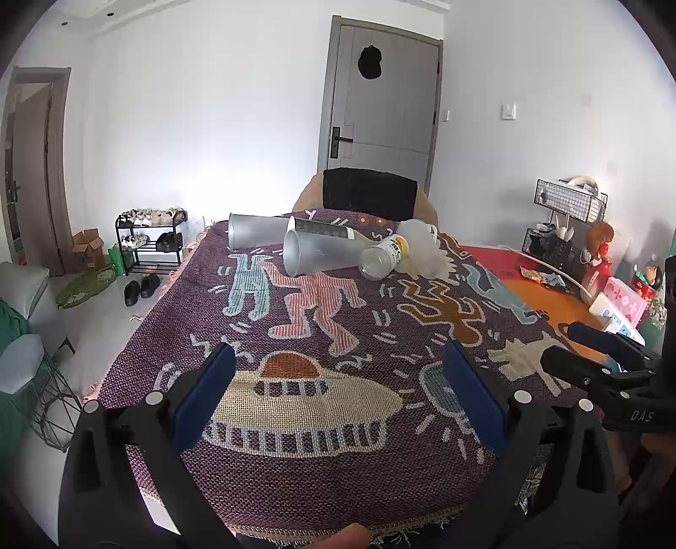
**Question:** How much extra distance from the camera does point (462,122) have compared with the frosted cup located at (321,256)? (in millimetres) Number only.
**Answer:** 882

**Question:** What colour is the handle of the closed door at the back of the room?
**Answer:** Black

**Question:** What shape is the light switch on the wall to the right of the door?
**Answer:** The light switch is roughly square.

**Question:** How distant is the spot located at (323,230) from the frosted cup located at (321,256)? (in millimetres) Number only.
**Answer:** 72

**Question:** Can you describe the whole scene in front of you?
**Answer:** You are looking over a table covered by a patterned purple woven cloth, with several pale containers lying or standing towards its far side. Behind it are a chair with dark fabric over its back and a closed grey door in a white wall. A shoe rack stands on the left, and an assortment of household items is on an orange and red surface to the right.

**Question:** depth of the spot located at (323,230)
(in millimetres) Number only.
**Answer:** 525

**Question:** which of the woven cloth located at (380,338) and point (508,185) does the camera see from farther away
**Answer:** point (508,185)

